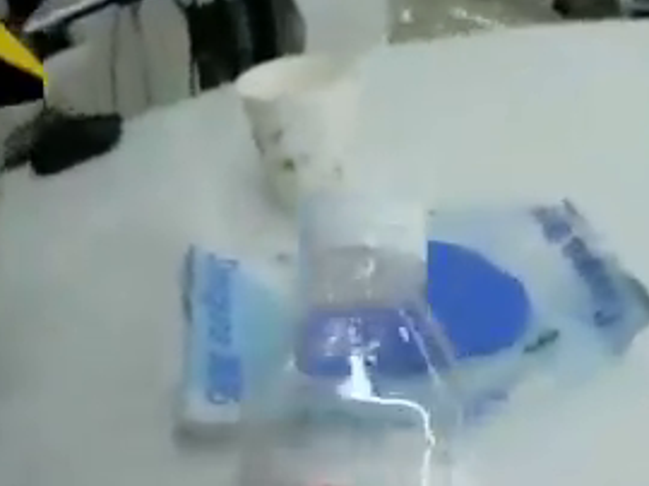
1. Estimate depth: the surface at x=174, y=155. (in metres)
0.418m
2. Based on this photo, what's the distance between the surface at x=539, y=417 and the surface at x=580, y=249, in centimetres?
9.8cm
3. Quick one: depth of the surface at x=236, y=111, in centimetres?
46.9cm
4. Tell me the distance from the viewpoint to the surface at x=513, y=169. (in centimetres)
33.9cm
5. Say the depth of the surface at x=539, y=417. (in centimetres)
19.0cm
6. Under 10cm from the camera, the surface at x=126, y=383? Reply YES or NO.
NO
